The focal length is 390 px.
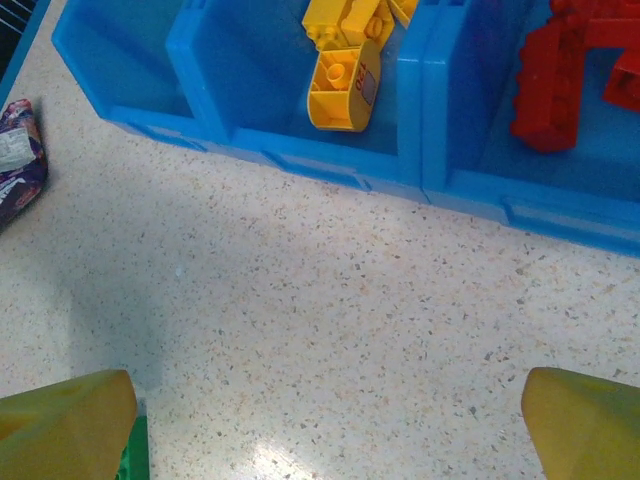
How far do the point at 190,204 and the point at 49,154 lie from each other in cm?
26.4

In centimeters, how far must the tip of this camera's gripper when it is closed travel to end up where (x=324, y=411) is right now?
18.2

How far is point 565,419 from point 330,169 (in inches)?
7.45

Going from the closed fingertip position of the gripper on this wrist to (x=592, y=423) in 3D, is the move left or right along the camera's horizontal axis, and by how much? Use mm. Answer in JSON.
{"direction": "right", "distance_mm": 48}

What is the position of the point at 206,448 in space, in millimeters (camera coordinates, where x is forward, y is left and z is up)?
(291, 86, -153)

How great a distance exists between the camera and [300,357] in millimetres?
274

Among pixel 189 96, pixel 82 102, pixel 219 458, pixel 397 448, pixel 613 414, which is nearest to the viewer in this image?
pixel 613 414

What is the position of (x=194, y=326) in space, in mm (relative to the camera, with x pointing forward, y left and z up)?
(321, 104, -68)

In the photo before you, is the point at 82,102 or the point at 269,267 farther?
the point at 82,102

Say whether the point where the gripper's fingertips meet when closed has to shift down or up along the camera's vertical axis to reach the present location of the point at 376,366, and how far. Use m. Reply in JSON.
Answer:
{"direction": "down", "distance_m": 0.044}

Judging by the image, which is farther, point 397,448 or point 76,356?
point 76,356

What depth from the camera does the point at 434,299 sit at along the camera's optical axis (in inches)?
9.60

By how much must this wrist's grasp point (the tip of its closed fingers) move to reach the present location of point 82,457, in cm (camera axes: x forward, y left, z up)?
(-1.8, 4.8, -0.7)

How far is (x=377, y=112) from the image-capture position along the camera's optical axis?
285mm

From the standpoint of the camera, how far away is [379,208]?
0.898 feet

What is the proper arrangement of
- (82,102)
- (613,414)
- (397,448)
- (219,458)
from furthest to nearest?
(82,102) > (219,458) > (397,448) > (613,414)

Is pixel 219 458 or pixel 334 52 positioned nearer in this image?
pixel 334 52

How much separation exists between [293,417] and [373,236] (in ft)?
0.444

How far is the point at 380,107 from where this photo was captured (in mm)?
286

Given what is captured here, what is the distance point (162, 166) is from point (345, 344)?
0.254m

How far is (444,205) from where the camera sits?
0.220m

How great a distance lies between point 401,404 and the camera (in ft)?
0.782

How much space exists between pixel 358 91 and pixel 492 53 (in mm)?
86

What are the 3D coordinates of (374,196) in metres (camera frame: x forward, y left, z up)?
(0.277, -0.037, 0.034)

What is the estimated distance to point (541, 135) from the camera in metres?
0.212

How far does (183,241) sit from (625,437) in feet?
1.098

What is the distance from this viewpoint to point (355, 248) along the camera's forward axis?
0.274 m
